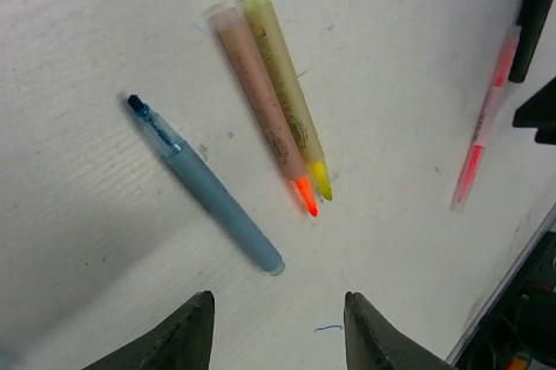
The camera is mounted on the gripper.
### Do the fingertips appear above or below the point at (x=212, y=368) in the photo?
Above.

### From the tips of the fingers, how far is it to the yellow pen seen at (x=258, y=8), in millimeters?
128 millimeters.

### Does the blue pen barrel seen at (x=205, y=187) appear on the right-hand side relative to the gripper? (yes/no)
No.

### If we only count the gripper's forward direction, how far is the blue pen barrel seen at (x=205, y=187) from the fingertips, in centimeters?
5.8 centimeters.

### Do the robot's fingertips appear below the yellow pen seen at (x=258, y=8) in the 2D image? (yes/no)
Yes.

